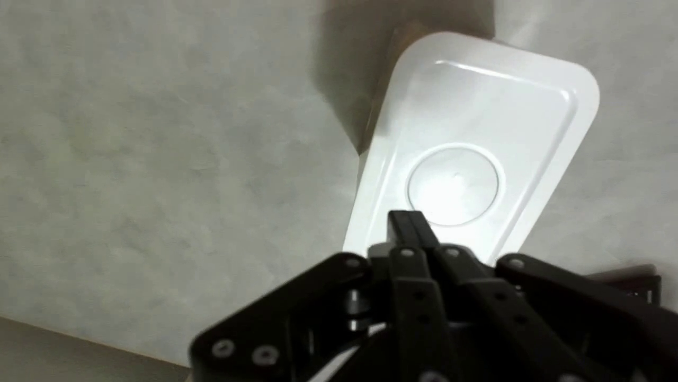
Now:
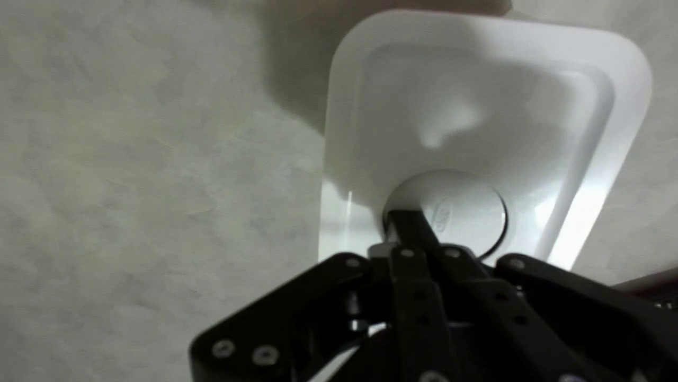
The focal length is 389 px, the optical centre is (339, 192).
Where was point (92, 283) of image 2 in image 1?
[92, 221]
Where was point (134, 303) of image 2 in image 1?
[127, 246]
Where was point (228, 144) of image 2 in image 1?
[239, 110]
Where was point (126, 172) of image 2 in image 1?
[145, 122]
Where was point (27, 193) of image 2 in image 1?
[51, 129]
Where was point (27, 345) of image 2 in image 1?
[17, 274]
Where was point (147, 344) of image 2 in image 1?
[132, 287]
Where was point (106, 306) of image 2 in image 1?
[101, 245]
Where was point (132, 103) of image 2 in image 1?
[162, 62]
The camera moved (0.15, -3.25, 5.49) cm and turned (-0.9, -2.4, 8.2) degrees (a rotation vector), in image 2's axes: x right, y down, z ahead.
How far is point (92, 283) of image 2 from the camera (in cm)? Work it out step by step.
Match in image 1: (92, 221)
Lens distortion: small
Without the rotation = (92, 221) rotated by (0.9, 2.4, -8.2) degrees = (121, 247)
Shift in y = 247 - 283 = -36 px
Pixels from centre = 247 - 192 = 55 px
Depth = (focal length × move down - pixels from centre × move ahead) / shift = (389 × (-3.25) - 55 × 5.49) / (-36) = (-1264.25 - 301.95) / (-36) = -1566.2 / (-36) = 43.5 cm
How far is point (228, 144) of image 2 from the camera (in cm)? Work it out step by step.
Match in image 1: (239, 110)
Lens distortion: small
Without the rotation = (239, 110) rotated by (0.9, 2.4, -8.2) degrees = (245, 118)
Shift in y = 118 - 144 = -26 px
Pixels from centre = 118 - 192 = -74 px
Depth = (focal length × move down - pixels from centre × move ahead) / shift = (389 × (-3.25) - (-74) × 5.49) / (-26) = (-1264.25 - (-406.26)) / (-26) = -857.99 / (-26) = 33.0 cm
